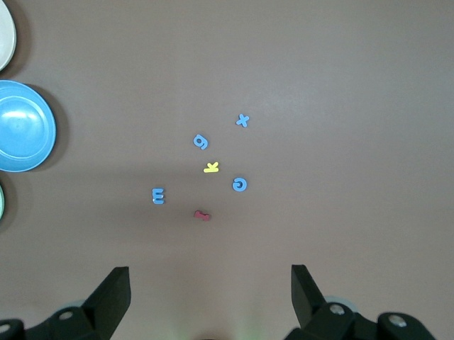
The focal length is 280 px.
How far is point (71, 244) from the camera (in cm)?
65.9
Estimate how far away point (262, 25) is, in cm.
57.9
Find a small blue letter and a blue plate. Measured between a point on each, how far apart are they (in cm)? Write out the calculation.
Small blue letter: pixel (240, 184), depth ~ 63.0 cm
Blue plate: pixel (27, 122), depth ~ 61.0 cm
Gap in the image plane ~ 49.8 cm
Depth gap = 63.0 - 61.0 = 2.0 cm
Distance = sqrt(gap in the image plane**2 + depth gap**2) = sqrt(49.8**2 + 2.0**2) = 49.8 cm
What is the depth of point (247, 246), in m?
0.66
